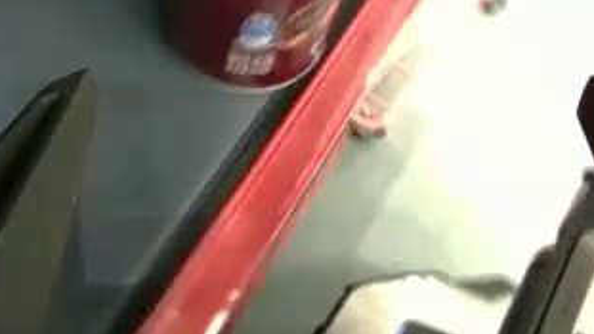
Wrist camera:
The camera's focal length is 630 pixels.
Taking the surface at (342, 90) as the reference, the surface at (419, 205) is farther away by 107.5 cm.
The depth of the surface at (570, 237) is 44.1 cm.
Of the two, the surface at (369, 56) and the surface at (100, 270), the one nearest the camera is the surface at (100, 270).
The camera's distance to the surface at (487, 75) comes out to 150.0 cm.
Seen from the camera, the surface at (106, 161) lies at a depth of 21.9 cm.
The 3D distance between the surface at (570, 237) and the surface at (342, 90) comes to 25.5 cm.
